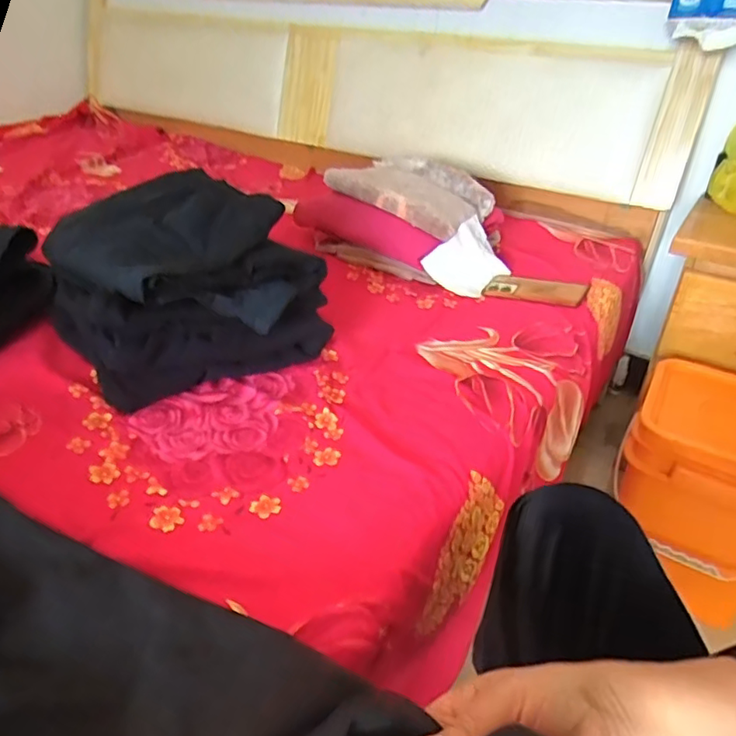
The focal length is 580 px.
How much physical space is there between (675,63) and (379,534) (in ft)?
3.10

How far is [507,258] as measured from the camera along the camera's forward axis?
111.7cm

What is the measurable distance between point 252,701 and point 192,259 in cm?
53.2

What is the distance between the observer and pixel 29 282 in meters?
0.81

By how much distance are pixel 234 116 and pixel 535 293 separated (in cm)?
113.0

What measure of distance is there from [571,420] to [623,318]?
0.44 meters

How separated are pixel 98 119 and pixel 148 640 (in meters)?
1.89

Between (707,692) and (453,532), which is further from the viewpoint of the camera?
(453,532)

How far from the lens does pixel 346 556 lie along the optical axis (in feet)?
1.68

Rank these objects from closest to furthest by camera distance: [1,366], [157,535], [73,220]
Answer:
[157,535] → [1,366] → [73,220]

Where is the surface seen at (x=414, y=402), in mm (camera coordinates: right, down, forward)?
(56, 41, 695)

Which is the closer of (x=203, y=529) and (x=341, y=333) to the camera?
(x=203, y=529)

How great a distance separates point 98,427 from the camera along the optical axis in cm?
66.8

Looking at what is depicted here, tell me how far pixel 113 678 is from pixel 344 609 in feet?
0.55

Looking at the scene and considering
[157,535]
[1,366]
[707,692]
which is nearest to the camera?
[707,692]

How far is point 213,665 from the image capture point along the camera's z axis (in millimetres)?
372

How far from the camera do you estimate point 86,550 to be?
0.49 m

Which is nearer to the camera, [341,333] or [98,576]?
[98,576]

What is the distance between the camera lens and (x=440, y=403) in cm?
69.5

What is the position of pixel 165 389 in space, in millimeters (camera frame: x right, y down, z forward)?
(-252, 27, 728)

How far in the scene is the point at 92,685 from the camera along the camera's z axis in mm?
379

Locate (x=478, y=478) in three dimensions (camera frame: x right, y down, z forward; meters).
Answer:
(0.114, 0.114, 0.603)

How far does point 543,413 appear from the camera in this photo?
0.73 meters
